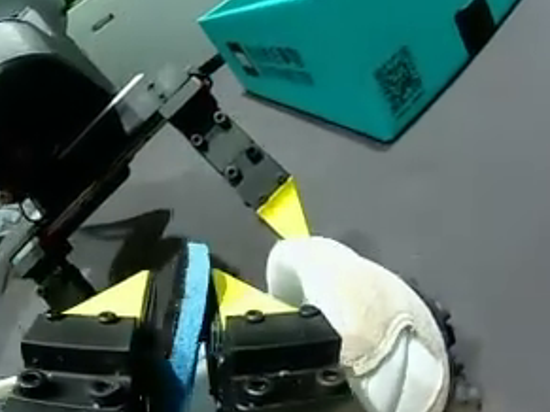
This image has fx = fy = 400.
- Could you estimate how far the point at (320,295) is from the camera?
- I'd say 108 millimeters.
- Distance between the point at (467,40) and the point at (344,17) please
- The distance is about 148 millimeters.
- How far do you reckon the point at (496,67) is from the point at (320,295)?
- It's about 309 millimeters.
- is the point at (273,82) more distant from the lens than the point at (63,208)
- Yes.
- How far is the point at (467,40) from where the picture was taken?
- Maybe 328 millimeters.
